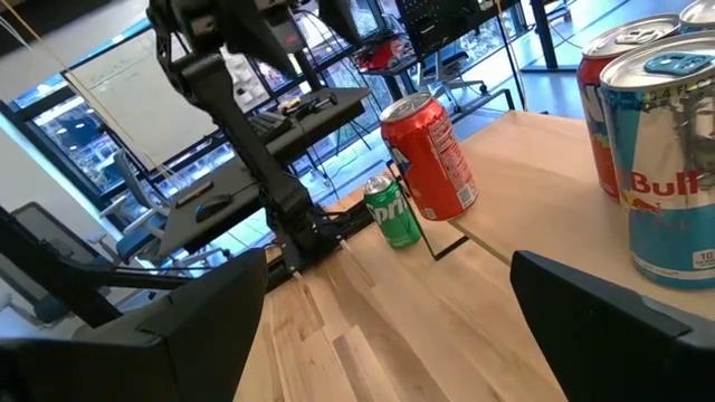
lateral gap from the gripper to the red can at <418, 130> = Right by 36 mm.
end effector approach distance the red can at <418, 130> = 227 mm.
